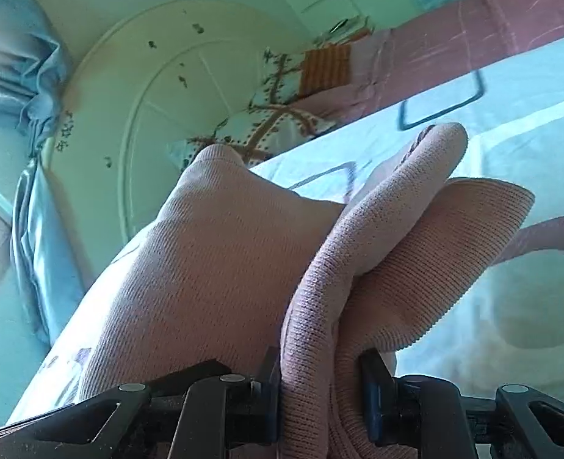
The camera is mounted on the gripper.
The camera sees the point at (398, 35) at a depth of 167.2 cm.
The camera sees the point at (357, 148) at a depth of 51.1 cm.
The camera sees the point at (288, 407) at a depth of 10.2 cm.
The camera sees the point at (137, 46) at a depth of 127.9 cm.
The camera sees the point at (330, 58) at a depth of 168.9 cm.
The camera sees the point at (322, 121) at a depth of 132.1 cm.
